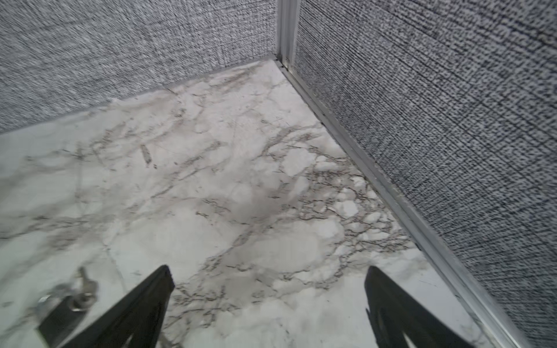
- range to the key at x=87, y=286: 218 mm
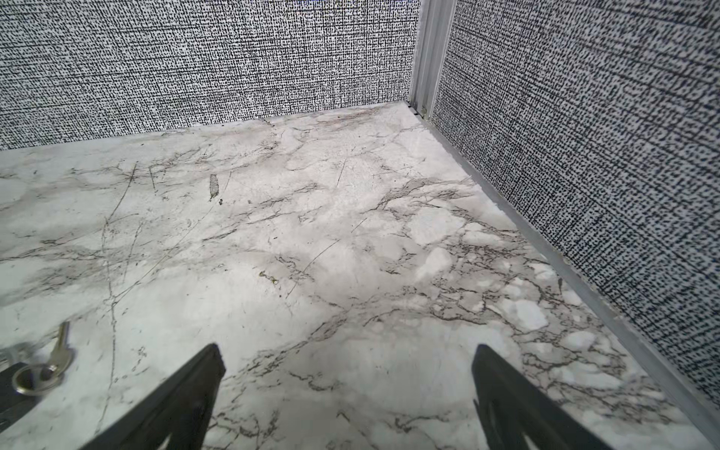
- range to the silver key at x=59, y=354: 166 mm
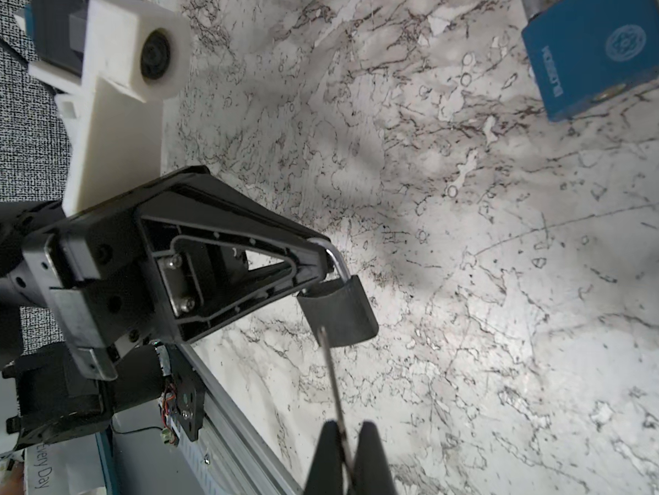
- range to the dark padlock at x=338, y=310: 162 mm
